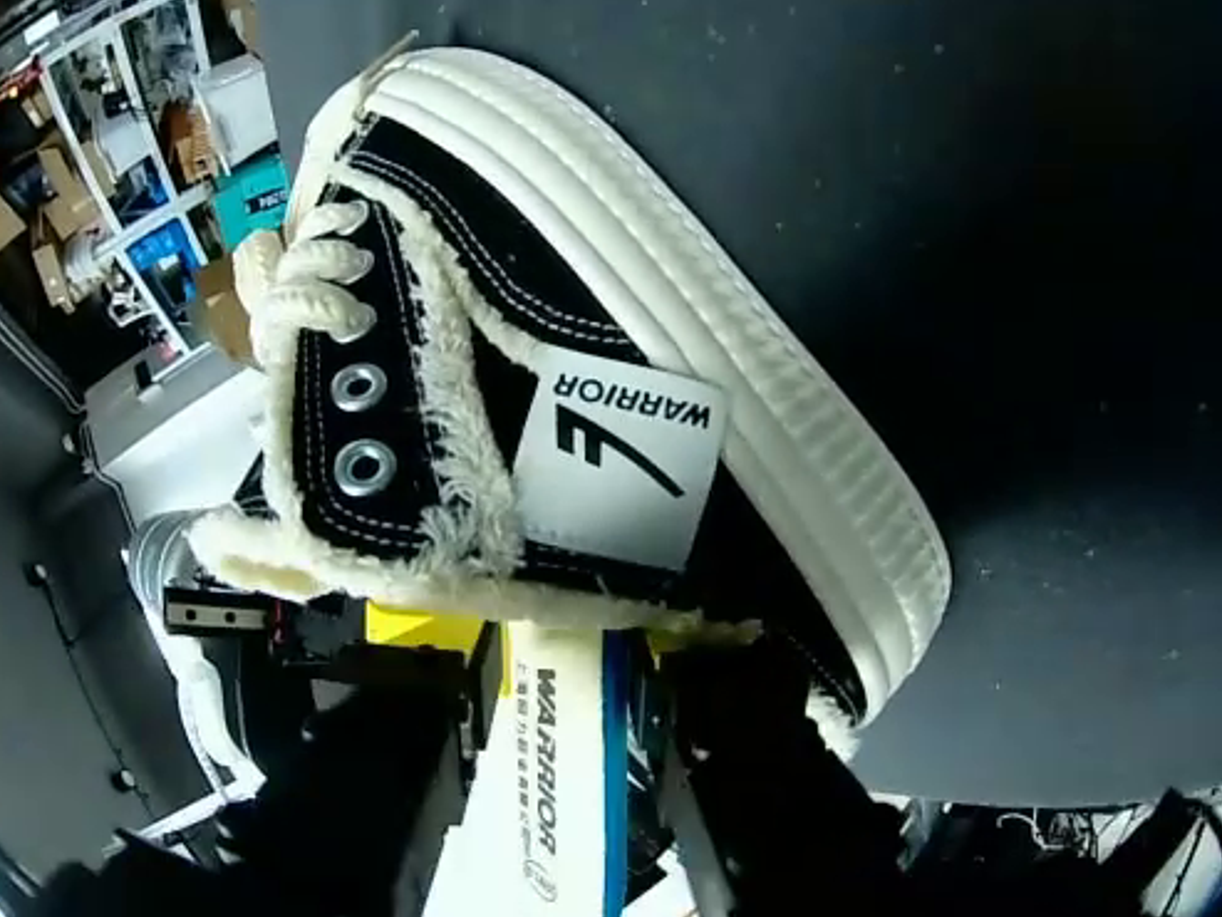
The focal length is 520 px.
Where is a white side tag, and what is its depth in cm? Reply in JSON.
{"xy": [620, 447], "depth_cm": 8.8}
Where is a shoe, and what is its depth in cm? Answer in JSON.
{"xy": [482, 236], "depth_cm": 10.8}
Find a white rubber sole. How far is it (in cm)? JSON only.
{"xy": [806, 459], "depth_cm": 8.7}
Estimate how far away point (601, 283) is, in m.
0.099
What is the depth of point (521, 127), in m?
0.111
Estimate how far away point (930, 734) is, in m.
0.112
